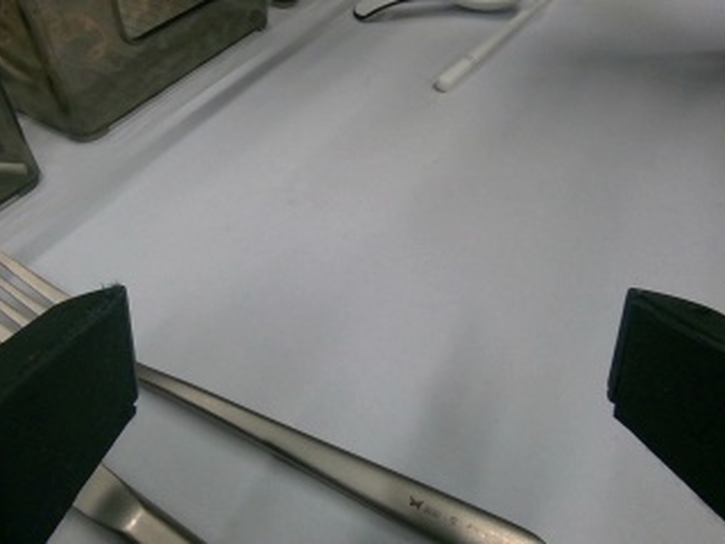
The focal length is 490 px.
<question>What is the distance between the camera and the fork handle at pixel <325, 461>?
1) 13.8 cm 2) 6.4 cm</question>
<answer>1</answer>
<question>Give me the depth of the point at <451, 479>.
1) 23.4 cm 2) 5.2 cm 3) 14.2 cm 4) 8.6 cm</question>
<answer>3</answer>
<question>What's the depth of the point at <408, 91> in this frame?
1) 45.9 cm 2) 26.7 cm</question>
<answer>2</answer>
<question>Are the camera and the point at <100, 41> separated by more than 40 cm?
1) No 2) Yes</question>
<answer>1</answer>
